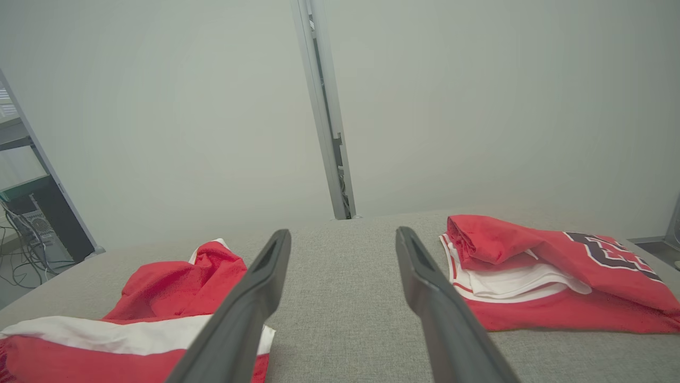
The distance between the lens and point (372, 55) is 0.647 meters.
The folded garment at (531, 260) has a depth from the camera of 0.265 meters.
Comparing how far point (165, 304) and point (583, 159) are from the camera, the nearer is point (165, 304).
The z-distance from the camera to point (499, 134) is 0.659 meters.
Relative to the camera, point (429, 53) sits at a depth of 0.625 meters.
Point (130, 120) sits 0.746 meters from the camera.
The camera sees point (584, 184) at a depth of 0.659 meters.
